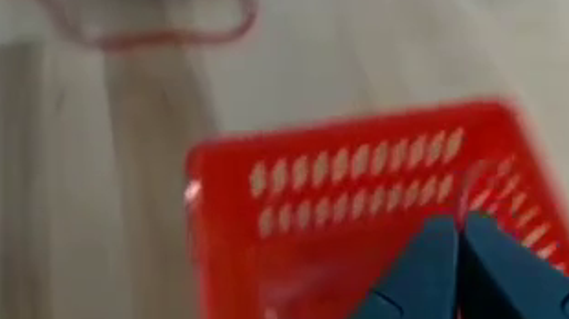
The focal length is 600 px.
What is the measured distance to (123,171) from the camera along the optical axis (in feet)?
0.85

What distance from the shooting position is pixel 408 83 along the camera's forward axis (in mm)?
278

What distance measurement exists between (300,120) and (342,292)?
0.271 ft

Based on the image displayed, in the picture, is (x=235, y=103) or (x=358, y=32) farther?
(x=358, y=32)

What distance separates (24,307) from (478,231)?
18.9 cm

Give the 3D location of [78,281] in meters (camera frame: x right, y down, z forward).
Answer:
(-0.072, 0.044, 0.236)

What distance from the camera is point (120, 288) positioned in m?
0.23

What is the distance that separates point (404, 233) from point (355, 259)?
22 mm

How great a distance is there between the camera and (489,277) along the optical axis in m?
0.07

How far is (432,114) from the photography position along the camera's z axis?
20.0 cm

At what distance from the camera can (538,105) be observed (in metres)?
0.27

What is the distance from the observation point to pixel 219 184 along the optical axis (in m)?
0.20

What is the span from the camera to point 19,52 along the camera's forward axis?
11.62 inches

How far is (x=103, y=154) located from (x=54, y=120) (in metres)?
0.03

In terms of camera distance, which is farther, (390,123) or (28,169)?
(28,169)

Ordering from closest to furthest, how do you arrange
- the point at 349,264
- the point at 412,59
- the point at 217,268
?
1. the point at 217,268
2. the point at 349,264
3. the point at 412,59

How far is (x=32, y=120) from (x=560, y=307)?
25.2cm

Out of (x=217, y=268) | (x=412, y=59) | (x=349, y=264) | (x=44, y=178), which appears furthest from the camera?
(x=412, y=59)

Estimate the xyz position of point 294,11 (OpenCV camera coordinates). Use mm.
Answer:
(6, -75, 304)

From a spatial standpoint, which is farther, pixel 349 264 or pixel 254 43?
pixel 254 43

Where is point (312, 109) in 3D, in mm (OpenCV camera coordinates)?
(14, -23, 272)

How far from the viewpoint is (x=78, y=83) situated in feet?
0.93

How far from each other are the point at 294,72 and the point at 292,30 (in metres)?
0.03
